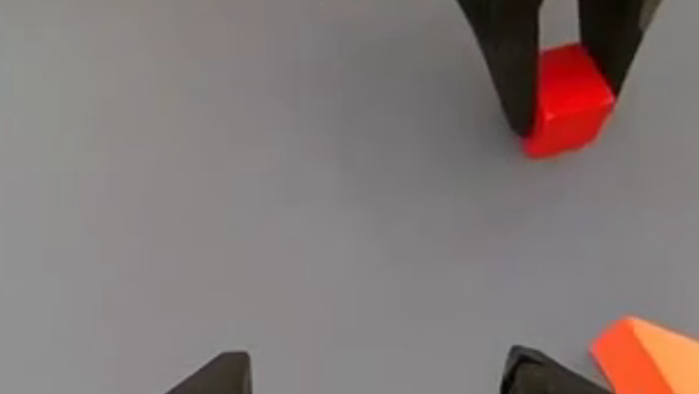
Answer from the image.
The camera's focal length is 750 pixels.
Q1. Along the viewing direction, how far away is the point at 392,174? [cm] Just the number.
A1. 30.1

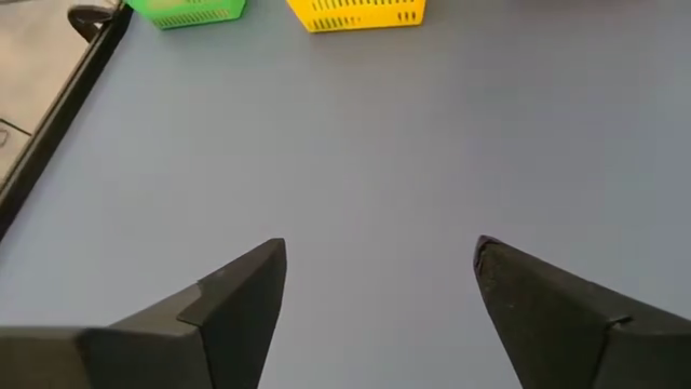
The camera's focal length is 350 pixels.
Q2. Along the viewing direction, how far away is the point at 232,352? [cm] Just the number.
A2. 7.0

